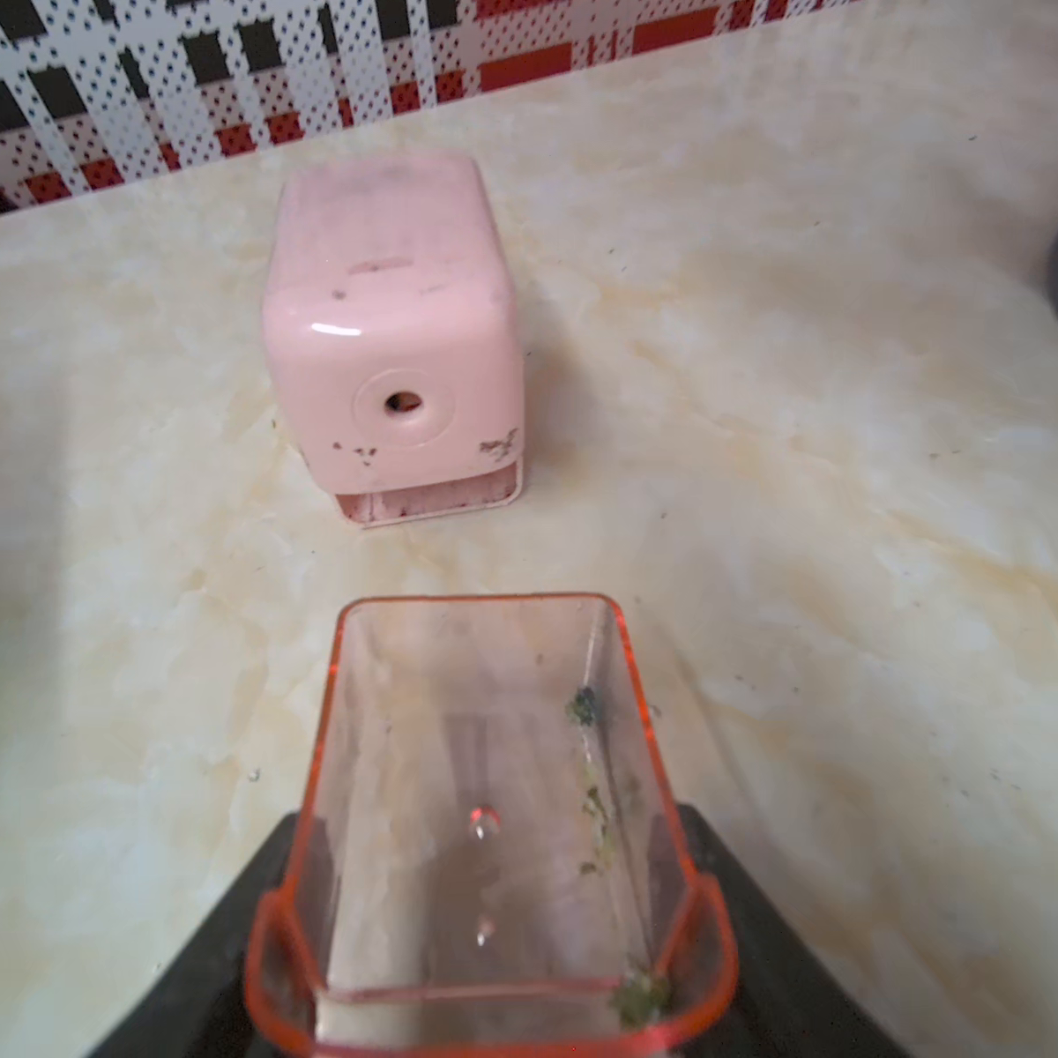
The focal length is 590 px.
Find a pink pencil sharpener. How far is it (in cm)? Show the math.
Position in the image: (396, 338)
Edge pixels: (266, 358), (516, 321)
Span in the image = √((516 − 266)² + (358 − 321)²) = 253 px
Actual span ≈ 5.2 cm
Distance = focal length × actual span ÷ span in the image = 590 × 5.2 ÷ 253 = 12.1 cm
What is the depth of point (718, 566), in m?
0.168
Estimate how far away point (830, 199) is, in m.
0.266
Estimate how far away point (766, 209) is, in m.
0.266
